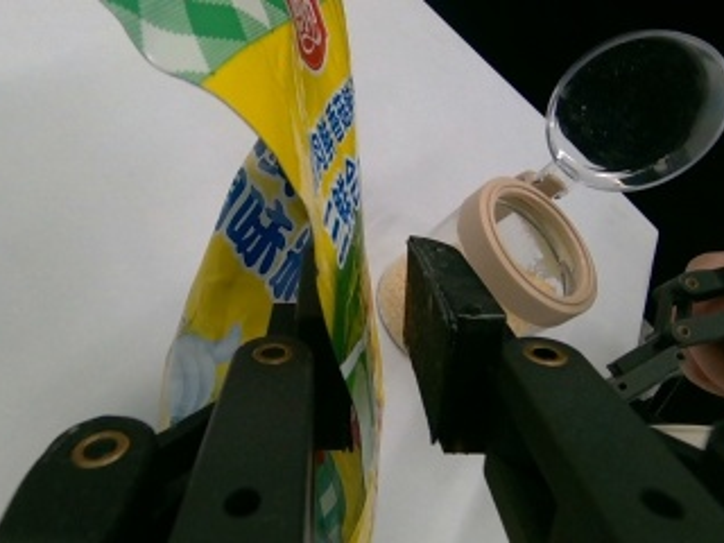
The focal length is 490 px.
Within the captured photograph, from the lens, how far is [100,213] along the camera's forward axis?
0.232m

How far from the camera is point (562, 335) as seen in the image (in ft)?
1.263

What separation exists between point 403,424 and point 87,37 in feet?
0.948

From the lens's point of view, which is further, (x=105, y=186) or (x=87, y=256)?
(x=105, y=186)

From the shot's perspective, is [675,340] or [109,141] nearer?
[675,340]

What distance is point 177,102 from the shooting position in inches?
11.49

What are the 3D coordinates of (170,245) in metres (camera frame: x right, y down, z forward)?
(-0.098, -0.013, 0.244)

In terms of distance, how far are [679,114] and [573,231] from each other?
7.4 cm

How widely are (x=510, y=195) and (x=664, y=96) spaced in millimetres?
85

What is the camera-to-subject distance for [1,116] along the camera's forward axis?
8.96 inches

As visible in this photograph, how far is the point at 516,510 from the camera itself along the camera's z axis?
0.239 ft

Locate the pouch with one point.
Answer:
(324, 170)

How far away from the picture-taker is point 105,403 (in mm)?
194

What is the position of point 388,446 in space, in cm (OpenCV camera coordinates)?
(1.3, 9.1, 25.7)

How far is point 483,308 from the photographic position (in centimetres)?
8.0

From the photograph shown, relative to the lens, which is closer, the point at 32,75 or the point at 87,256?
the point at 87,256

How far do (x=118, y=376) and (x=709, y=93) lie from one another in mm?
299

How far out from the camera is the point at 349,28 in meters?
0.436
